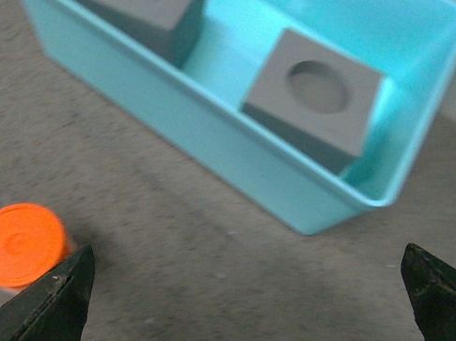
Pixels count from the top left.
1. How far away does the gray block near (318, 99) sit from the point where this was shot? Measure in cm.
28.7 cm
